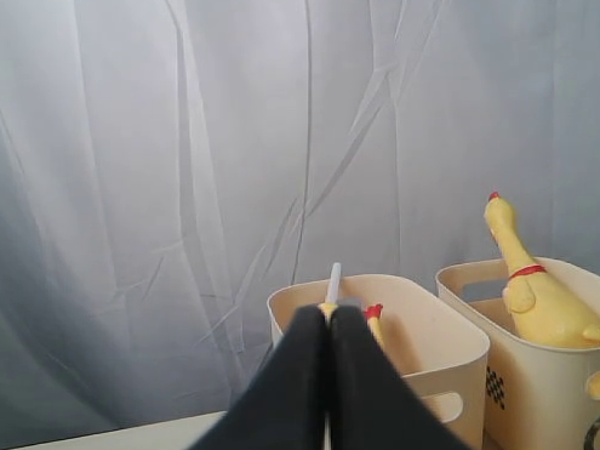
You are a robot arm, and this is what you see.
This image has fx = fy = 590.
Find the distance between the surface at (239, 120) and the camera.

30.8 inches

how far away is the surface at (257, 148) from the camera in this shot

31.4 inches

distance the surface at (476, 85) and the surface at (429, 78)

2.8 inches

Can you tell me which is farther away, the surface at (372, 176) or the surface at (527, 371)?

The surface at (372, 176)

